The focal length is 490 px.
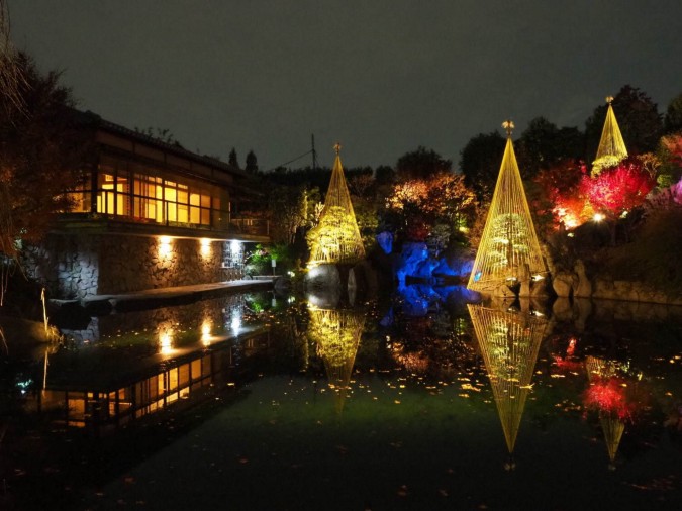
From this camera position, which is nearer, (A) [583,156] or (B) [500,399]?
(B) [500,399]

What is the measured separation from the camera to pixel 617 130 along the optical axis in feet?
76.1

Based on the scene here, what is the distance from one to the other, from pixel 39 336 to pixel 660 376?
10723 mm

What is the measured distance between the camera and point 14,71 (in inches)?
124

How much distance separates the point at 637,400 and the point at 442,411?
252cm

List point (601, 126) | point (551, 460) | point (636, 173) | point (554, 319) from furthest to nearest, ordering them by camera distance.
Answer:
point (601, 126) → point (636, 173) → point (554, 319) → point (551, 460)

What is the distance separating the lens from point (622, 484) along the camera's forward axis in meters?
3.92

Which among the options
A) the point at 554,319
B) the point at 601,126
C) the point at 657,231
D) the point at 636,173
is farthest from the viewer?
the point at 601,126

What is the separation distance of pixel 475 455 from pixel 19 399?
17.9 ft

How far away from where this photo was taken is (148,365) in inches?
312

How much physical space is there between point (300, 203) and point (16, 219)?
54.0ft

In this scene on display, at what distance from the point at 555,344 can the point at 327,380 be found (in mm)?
5034

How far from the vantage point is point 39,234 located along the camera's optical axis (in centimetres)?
1219

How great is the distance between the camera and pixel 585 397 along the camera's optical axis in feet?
20.5

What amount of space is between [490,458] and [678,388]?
396 centimetres

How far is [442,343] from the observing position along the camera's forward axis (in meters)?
9.96

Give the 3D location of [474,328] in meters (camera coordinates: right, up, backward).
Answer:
(3.20, -1.76, -11.82)

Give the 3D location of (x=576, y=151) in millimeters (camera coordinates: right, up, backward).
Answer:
(15010, 6603, -31375)

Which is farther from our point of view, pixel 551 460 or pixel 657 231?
pixel 657 231

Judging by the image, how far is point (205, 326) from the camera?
12.0 metres

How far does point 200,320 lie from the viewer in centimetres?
1302

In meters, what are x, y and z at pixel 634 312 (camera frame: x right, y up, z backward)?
(8.70, -1.70, -14.62)

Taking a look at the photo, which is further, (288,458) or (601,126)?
(601,126)
